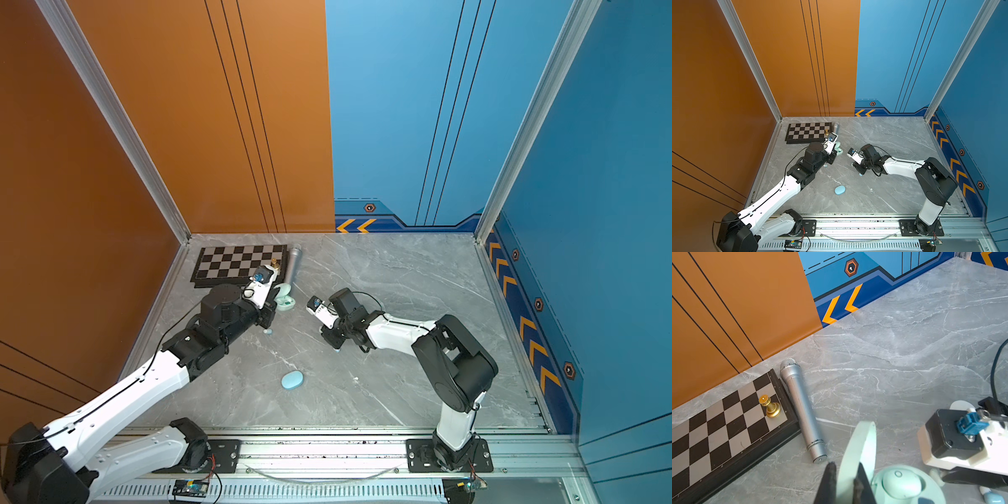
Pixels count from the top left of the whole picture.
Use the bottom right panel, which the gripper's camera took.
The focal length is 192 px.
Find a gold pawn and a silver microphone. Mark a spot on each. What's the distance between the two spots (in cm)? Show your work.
Gold pawn: at (771, 408), depth ≈ 35.9 cm
Silver microphone: at (803, 409), depth ≈ 37.0 cm
Difference in the image plane ≈ 5.6 cm
Depth difference = 37.0 - 35.9 = 1.1 cm
Distance = √(difference in the image plane² + depth difference²) = √(5.6² + 1.1²) = 5.7 cm
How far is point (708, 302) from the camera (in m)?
0.43
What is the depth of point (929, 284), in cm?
61.4
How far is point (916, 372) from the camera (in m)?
0.41
